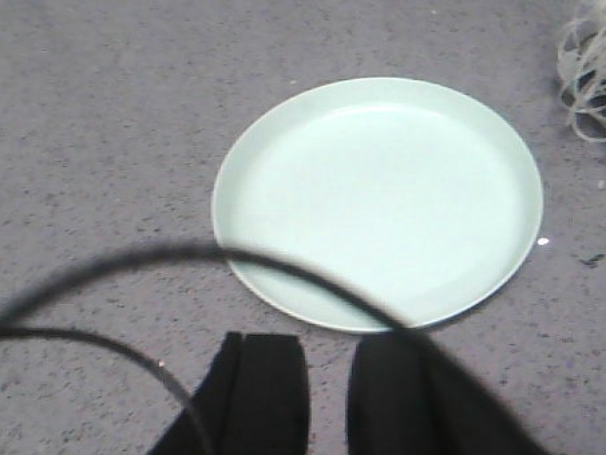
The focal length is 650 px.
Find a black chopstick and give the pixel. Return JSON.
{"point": null}

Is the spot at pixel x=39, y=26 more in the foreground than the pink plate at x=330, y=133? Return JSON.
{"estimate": null}

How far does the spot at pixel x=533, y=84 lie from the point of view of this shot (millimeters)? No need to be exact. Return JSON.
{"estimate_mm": 441}

